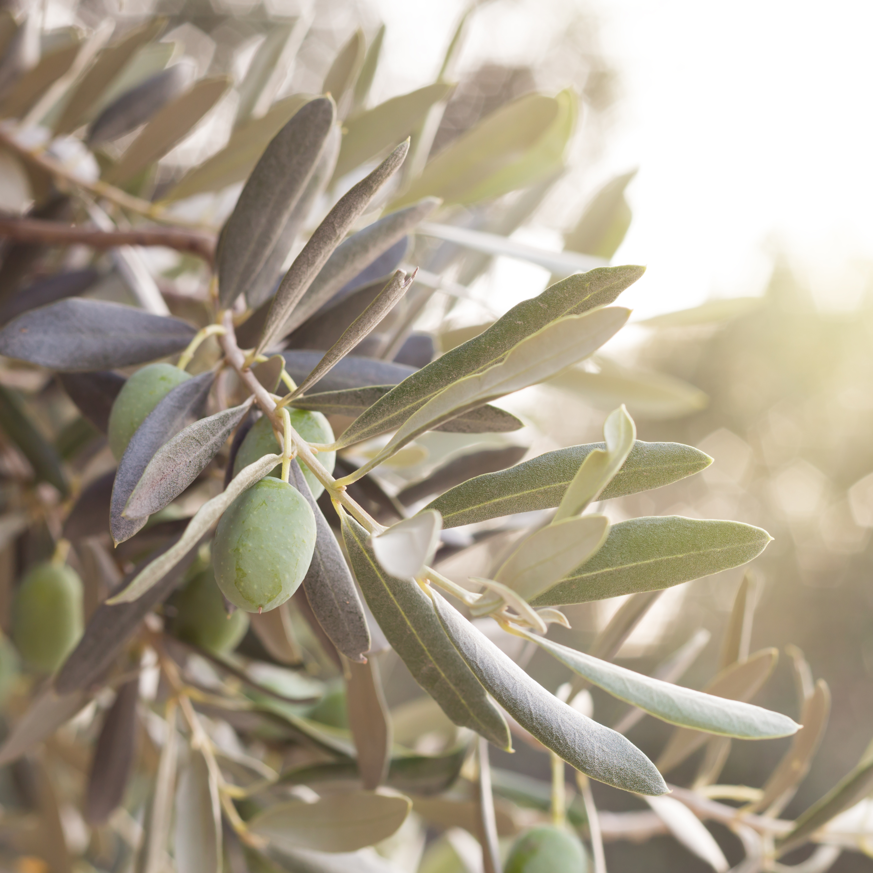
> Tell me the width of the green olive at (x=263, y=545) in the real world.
0.016 m.
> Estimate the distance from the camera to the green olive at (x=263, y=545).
0.171 m.
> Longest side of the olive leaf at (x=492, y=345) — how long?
0.058 m.
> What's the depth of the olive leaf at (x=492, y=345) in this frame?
0.183 m.
